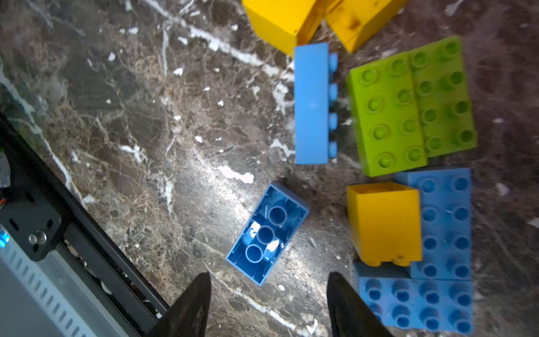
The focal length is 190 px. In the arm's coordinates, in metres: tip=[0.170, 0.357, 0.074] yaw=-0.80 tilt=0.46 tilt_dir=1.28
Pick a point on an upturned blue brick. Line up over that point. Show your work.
Upturned blue brick: pixel (267, 233)
Going straight down, the gripper lands at: (278, 247)
Error right in the picture ≈ -0.008 m
Error up in the picture ≈ 0.008 m
Picture right, in the arm's axes = (cos(yaw), sin(yaw)) = (cos(-0.80), sin(-0.80)) = (0.697, -0.717)
Picture up, in the arm's axes = (-sin(yaw), cos(yaw)) = (0.717, 0.697)
Move = error right * picture right + error up * picture up = -0.008 * (0.697, -0.717) + 0.008 * (0.717, 0.697) = (0.000, 0.011) m
Goal = tip + move = (0.170, 0.357) + (0.000, 0.011) = (0.170, 0.368) m
Distance to move = sqrt(0.000^2 + 0.011^2) = 0.011 m
Already lined up (within 0.02 m)? 0.011 < 0.02, so yes
